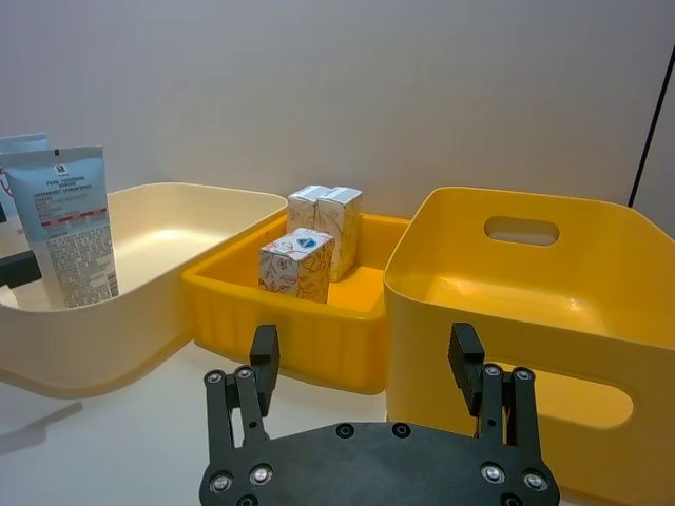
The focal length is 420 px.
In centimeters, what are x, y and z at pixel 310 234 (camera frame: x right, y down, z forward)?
(-2.4, -1.6, 35.4)

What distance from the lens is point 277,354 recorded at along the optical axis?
162 millimetres

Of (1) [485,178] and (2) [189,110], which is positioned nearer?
(1) [485,178]

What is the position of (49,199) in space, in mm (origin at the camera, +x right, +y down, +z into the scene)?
(-215, -40, 305)

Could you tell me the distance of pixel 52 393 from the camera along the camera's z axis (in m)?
0.314

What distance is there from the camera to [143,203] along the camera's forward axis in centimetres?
60.8

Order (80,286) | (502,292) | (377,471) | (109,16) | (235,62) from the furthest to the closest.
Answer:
(109,16), (235,62), (502,292), (80,286), (377,471)

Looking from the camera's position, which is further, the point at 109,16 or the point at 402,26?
the point at 109,16

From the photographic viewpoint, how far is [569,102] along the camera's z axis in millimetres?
413

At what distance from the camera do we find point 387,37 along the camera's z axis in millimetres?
452

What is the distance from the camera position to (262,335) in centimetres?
15.9

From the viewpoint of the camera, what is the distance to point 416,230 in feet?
1.227

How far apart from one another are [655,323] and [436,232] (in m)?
0.219

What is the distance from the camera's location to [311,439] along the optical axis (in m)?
0.118

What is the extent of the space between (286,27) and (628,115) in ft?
1.245

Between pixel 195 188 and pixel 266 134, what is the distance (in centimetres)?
14.6

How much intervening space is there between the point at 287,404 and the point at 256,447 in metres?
0.208

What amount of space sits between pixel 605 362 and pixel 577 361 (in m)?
0.012

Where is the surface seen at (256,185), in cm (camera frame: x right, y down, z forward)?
(-11.5, -9.5, 58.0)

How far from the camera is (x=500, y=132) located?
44.5 cm

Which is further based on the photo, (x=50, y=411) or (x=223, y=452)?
(x=50, y=411)

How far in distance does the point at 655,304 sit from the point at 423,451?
0.322 metres

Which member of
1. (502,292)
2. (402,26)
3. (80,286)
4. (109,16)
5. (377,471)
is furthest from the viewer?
(109,16)
